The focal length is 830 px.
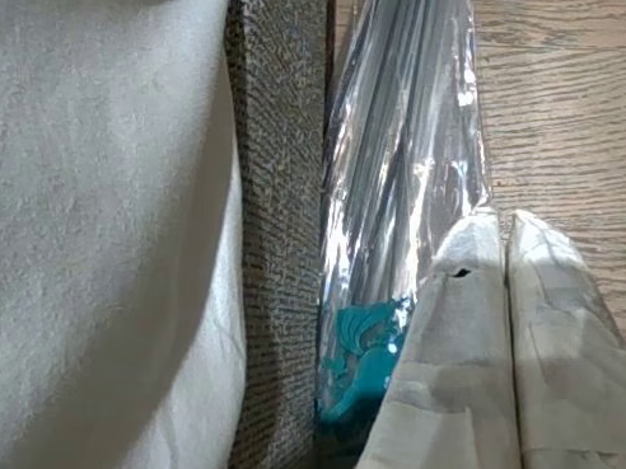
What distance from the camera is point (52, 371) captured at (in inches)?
5.80

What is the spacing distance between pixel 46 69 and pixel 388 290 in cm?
37.5

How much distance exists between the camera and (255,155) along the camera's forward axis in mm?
314

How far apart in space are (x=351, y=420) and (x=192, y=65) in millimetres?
318

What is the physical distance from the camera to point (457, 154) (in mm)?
567

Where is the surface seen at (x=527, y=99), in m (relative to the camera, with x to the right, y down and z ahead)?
(0.158, -0.098, 0.592)

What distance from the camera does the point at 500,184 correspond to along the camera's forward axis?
590 mm

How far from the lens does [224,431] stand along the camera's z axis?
0.242 m

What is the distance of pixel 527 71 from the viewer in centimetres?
59.4

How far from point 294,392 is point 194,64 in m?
0.205

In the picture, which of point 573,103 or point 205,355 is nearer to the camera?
point 205,355

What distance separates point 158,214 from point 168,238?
1.4 centimetres

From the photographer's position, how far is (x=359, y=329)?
51.3 cm

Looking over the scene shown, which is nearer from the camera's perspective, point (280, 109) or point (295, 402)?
point (280, 109)

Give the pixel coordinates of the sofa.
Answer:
[270, 190]

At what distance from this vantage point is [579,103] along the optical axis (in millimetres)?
586

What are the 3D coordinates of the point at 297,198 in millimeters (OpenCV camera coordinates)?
(-6, -16, 402)

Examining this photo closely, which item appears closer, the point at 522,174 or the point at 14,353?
the point at 14,353
